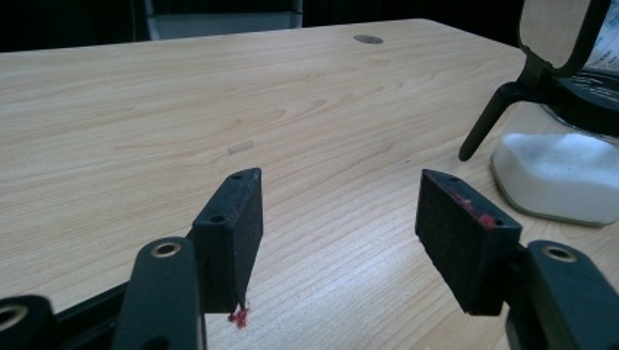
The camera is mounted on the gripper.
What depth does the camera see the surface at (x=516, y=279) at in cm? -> It's roughly 6.6 centimeters from the lens.
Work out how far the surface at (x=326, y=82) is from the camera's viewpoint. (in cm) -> Roughly 35.6 centimeters from the viewpoint.
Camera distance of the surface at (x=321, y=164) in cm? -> Looks like 23.6 centimeters.
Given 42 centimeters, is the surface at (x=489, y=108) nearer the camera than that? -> Yes.
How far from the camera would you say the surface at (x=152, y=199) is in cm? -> About 19.2 centimeters.
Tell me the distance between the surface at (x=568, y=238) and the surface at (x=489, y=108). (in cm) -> Straight line: 9.7 centimeters.
